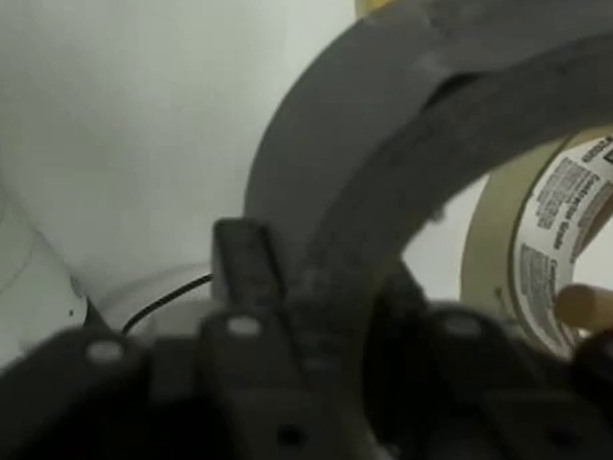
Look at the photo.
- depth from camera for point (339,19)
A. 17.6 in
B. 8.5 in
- A
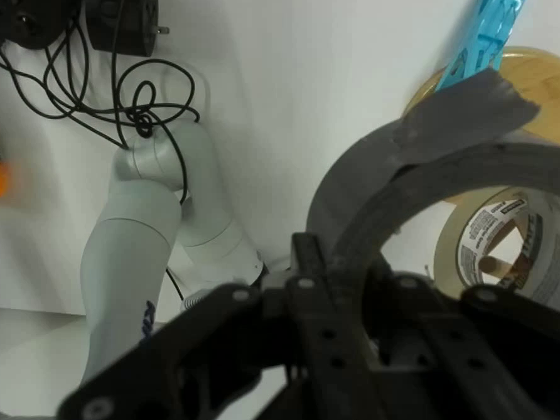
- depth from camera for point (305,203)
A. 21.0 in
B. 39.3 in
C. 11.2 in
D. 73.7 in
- A
